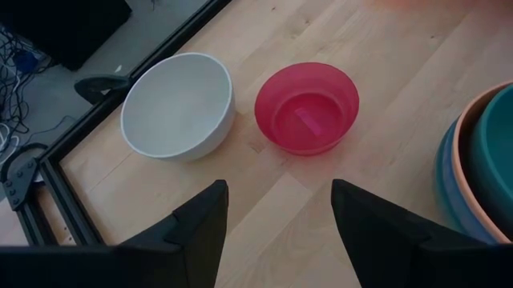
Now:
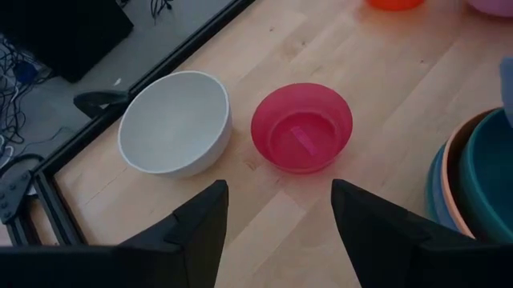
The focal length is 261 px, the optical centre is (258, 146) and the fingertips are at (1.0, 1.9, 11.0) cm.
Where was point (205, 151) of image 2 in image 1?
[209, 134]
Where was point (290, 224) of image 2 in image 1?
[296, 206]
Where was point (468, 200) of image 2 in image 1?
[480, 176]
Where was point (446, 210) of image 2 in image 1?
[456, 188]
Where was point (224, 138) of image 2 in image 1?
[227, 121]
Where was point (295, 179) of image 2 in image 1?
[300, 161]
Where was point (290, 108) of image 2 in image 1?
[294, 89]
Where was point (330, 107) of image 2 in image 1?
[336, 87]
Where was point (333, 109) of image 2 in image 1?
[339, 89]
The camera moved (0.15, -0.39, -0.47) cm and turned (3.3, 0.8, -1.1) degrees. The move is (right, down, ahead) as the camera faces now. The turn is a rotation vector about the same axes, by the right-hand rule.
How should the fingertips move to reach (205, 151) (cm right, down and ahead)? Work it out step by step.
Match in image 1: (209, 134)
Lens distortion: small
With the camera's turn undone = (209, 134) rotated by (-3.3, -0.8, 1.1) degrees = (205, 148)
Parallax in y = 148 - 151 = -3 px, too small to triangulate
Depth ~ 29.0 cm
Right of the camera = (x - centre x) * depth / focal length = (205 - 258) * 29.0 / 261 = -5.9 cm
Down from the camera = (y - centre y) * depth / focal length = (151 - 146) * 29.0 / 261 = 0.6 cm
From the fingertips = (right, down, depth) - fingertips = (-5.9, 0.6, 29.0) - (1.0, 1.9, 11.0) = (-6.9, -1.3, 18.0) cm
Would the fingertips close on that exact spot? no
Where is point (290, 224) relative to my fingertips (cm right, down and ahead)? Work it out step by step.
Match in image 1: (296, 206)
Lens distortion: small
With the camera's turn undone = (296, 206) rotated by (-3.3, -0.8, 1.1) degrees = (292, 223)
Parallax in x = 292 - 290 = 2 px, too small to triangulate
Depth ~ 29.9 cm
Right of the camera = (x - centre x) * depth / focal length = (290 - 258) * 29.9 / 261 = 3.7 cm
Down from the camera = (y - centre y) * depth / focal length = (224 - 146) * 29.9 / 261 = 8.9 cm
From the fingertips = (right, down, depth) - fingertips = (3.7, 8.9, 29.9) - (1.0, 1.9, 11.0) = (2.7, 7.0, 18.9) cm
Would the fingertips close on that exact spot? no
